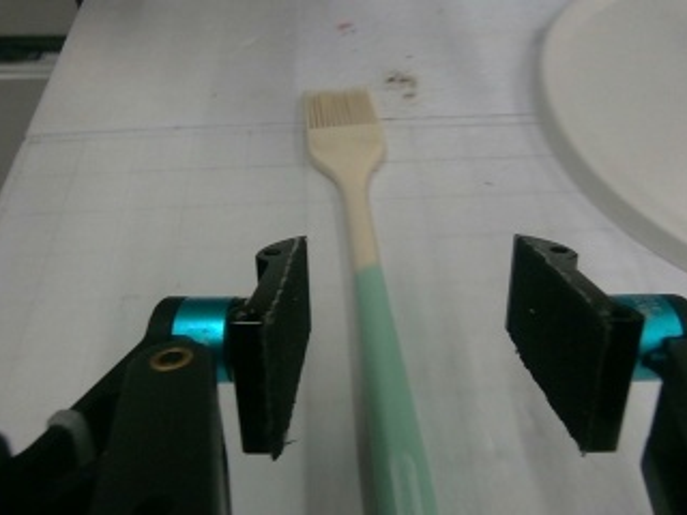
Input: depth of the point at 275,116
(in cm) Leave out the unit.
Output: 21.2
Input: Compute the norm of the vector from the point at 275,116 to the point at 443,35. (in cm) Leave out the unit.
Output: 10.5
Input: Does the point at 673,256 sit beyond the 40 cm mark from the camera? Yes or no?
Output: No.
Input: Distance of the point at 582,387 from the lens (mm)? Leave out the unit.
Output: 76
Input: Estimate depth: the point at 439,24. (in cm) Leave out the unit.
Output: 24.9
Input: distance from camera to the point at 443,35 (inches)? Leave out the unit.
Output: 9.6
